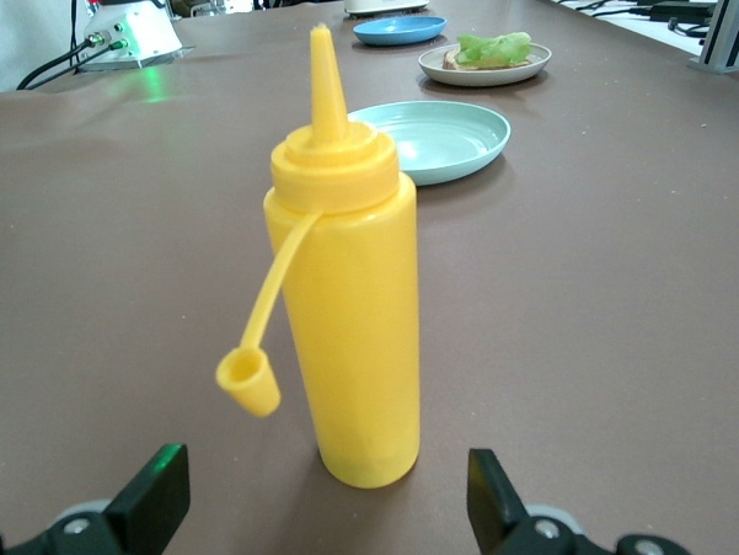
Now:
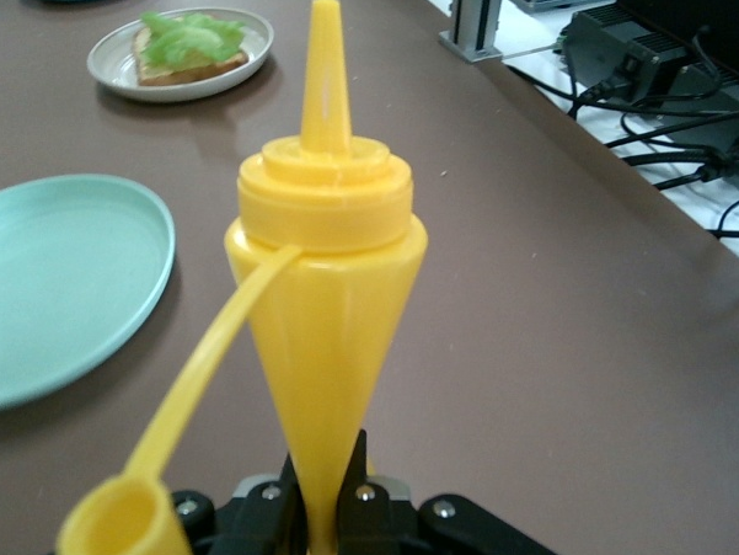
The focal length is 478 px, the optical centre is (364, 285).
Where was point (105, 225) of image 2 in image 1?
[448, 129]
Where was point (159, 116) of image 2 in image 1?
[465, 93]
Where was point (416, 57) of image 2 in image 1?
[667, 73]
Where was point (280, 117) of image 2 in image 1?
[558, 96]
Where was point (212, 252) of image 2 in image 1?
[523, 148]
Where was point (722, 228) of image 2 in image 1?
out of view
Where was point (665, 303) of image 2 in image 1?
out of view
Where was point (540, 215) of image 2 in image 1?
out of view
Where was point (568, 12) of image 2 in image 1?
out of view
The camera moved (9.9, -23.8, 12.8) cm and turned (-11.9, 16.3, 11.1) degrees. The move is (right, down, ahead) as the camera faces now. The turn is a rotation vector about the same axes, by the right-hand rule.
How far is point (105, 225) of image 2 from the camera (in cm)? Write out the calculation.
Same point in image 1: (448, 129)
Lens distortion: small
Without the rotation = (448, 129) rotated by (11.9, -16.3, -11.1) degrees = (268, 8)
Shift in y = 8 - 225 = -217 px
Pixels from centre = 8 - 285 = -277 px
Depth = (focal length × move down - pixels from centre × move ahead) / shift = (478 × (-23.8) - (-277) × 12.8) / (-217) = (-11376.4 - (-3545.6)) / (-217) = -7830.8 / (-217) = 36.1 cm
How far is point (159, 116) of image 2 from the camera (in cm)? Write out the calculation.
Same point in image 1: (465, 93)
Lens distortion: small
Without the rotation = (465, 93) rotated by (11.9, -16.3, -11.1) degrees = (278, -37)
Shift in y = -37 - 116 = -153 px
Pixels from centre = -37 - 285 = -322 px
Depth = (focal length × move down - pixels from centre × move ahead) / shift = (478 × (-23.8) - (-322) × 12.8) / (-153) = (-11376.4 - (-4121.6)) / (-153) = -7254.8 / (-153) = 47.4 cm
